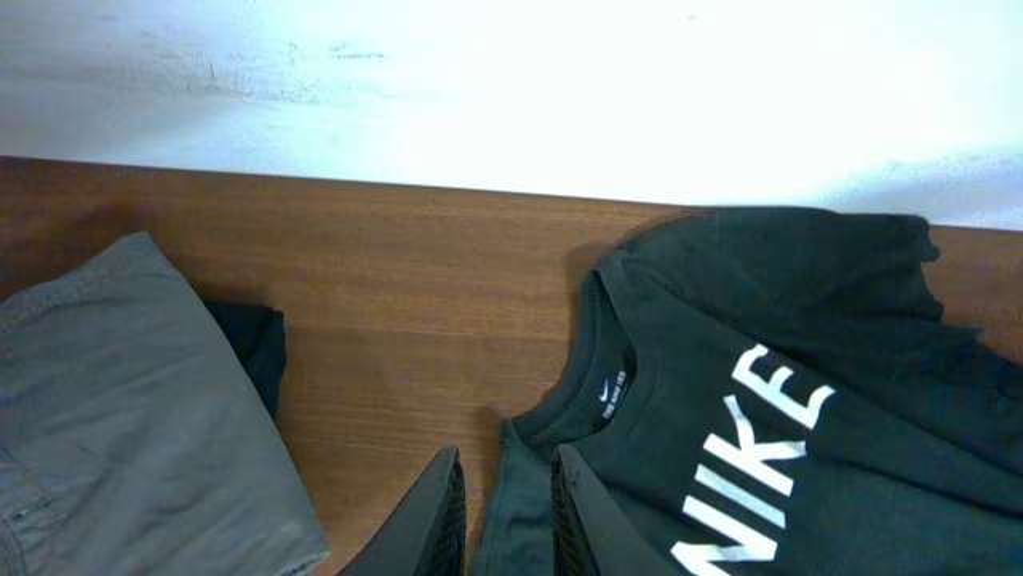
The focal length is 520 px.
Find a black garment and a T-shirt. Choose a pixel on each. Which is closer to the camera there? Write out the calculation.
Black garment: pixel (250, 325), depth ≈ 40.8 cm
T-shirt: pixel (790, 421), depth ≈ 46.3 cm
Compare the depths: 40.8 < 46.3
Answer: black garment
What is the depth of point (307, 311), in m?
0.462
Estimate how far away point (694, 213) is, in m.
0.528
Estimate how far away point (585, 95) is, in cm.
39.0
